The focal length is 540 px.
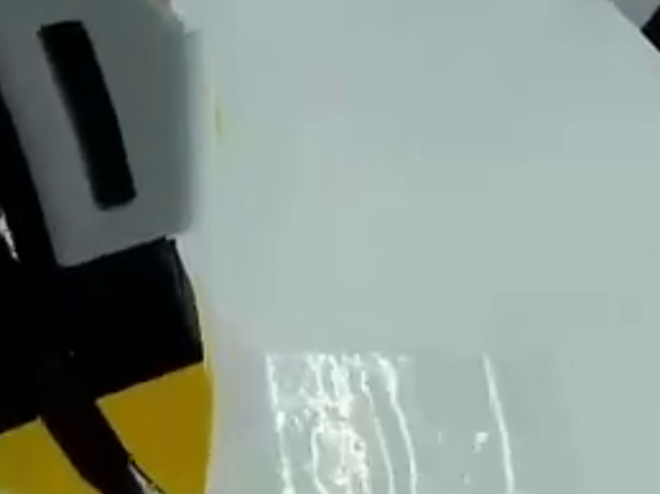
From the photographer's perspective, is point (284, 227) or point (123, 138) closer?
point (123, 138)

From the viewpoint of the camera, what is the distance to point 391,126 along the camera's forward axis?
34.7 centimetres

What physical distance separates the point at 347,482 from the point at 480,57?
0.435m

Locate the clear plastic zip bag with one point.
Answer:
[378, 469]

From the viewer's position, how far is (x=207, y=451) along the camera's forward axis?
9.3 cm

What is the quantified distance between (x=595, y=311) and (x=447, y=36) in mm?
308

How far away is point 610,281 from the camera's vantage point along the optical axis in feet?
1.129

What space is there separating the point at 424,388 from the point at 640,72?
2.853ft

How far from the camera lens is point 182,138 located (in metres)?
0.067

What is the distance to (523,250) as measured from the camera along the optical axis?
0.320m

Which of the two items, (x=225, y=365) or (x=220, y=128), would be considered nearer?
(x=225, y=365)

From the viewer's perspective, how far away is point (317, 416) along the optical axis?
202 mm

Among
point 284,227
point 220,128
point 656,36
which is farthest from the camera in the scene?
point 656,36

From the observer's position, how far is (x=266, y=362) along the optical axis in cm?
20.8

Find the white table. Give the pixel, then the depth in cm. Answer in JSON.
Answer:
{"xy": [544, 189], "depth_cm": 37.7}

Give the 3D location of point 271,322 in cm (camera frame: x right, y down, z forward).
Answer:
(-2.4, 3.1, 22.1)

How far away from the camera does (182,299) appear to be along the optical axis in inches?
3.18

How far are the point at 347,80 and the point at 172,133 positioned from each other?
319 mm

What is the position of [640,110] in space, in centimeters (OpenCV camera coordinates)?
(43.2, -20.3, 64.6)
